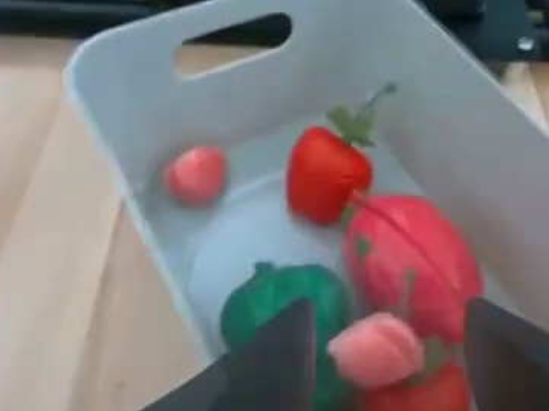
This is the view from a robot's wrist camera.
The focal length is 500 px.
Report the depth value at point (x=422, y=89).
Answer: About 21.5 cm
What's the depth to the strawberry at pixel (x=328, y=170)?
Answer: About 21.8 cm
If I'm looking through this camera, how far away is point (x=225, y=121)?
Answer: About 24.8 cm
